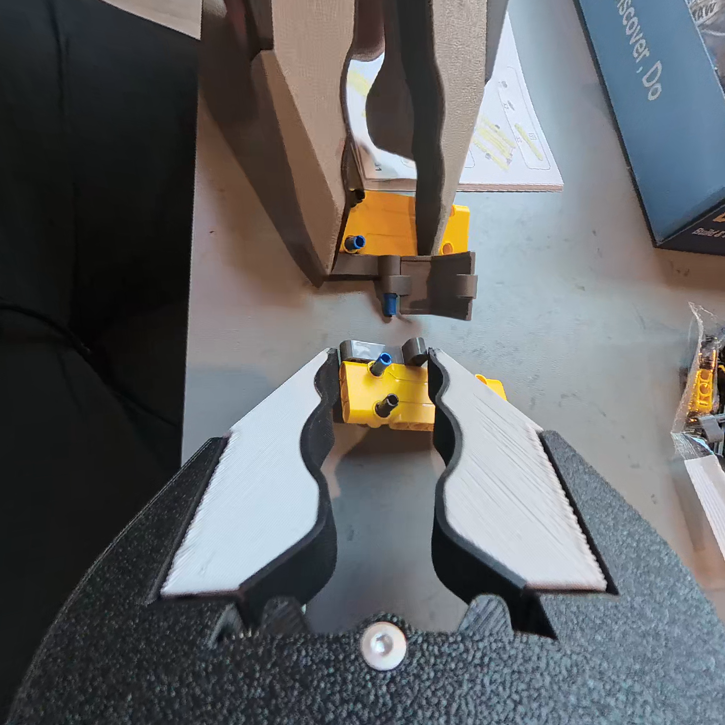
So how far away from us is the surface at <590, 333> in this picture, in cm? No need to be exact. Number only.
20
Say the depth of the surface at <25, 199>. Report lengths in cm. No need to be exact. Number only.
26
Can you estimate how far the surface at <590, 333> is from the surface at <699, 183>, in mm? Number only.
108
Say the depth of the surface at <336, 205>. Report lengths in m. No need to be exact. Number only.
0.14
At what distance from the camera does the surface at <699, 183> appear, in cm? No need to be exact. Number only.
22
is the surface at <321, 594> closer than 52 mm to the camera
nope
